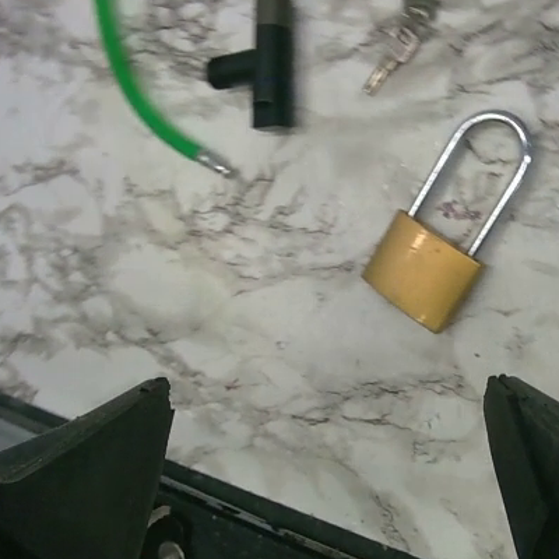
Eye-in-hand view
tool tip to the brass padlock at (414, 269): 16 centimetres
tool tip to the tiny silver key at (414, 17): 24 centimetres
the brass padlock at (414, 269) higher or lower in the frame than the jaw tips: higher
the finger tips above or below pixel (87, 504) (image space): above
